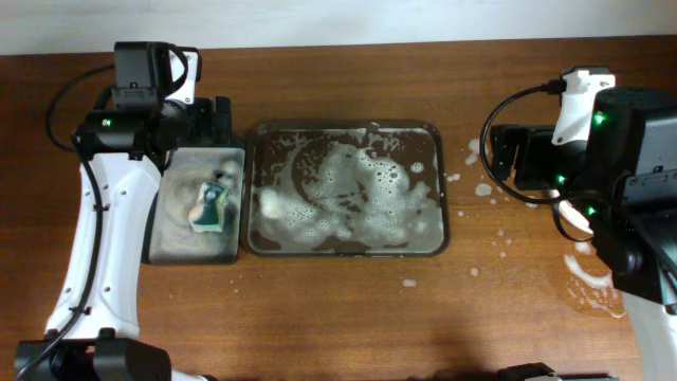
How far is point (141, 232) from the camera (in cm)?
48.5
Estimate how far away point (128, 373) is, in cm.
40.0
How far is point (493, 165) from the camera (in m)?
0.543
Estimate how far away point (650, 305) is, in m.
0.367
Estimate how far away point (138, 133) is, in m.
0.487
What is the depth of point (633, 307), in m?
0.388
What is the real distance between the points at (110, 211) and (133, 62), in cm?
17.8
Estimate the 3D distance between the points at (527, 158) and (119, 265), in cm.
41.9
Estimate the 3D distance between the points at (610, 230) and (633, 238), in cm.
1.7
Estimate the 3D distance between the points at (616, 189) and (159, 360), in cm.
43.9
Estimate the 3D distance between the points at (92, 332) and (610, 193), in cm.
45.5
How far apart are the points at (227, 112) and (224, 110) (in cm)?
0.5
